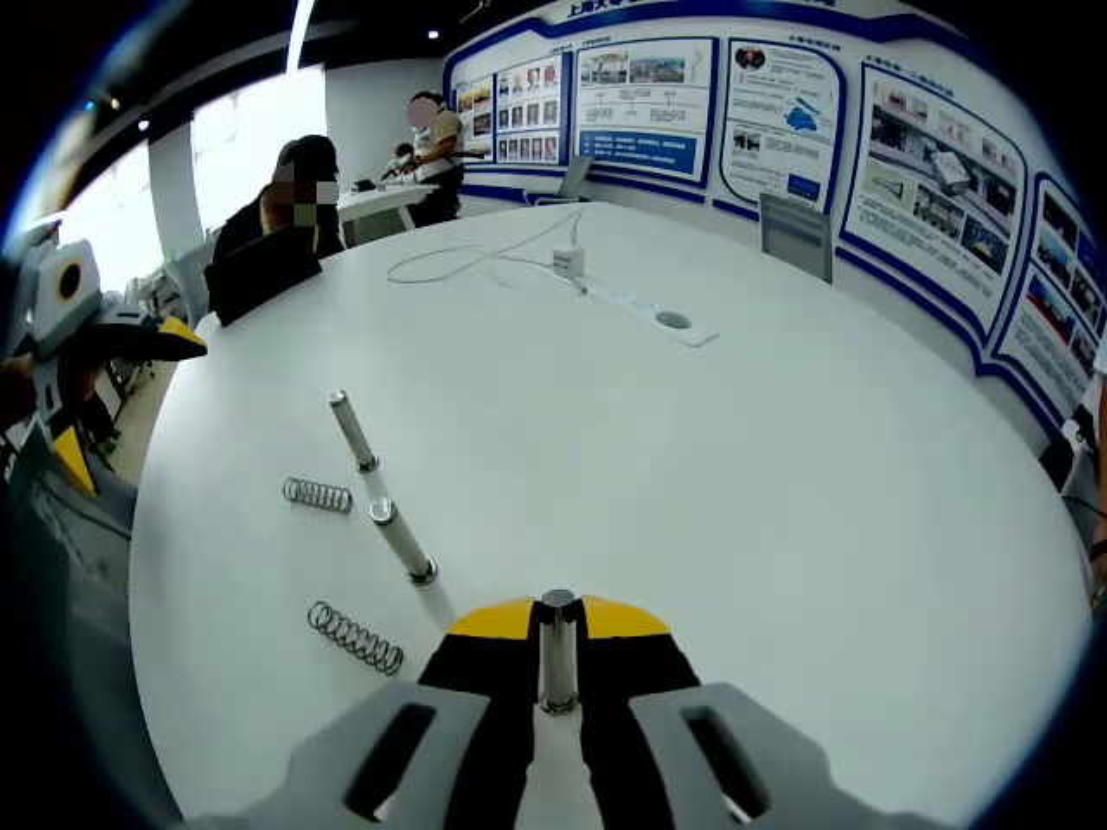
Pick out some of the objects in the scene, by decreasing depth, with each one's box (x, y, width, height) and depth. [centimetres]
- gray chair: [524, 156, 69, 50], 222.0 cm
- gray chair: [759, 194, 73, 90], 98.5 cm
- white power adapter: [554, 247, 31, 45], 43.4 cm
- white power strip: [579, 277, 139, 71], 35.7 cm
- metal coil spring: [282, 477, 71, 37], 19.4 cm
- metal coil spring: [308, 600, 97, 76], 12.9 cm

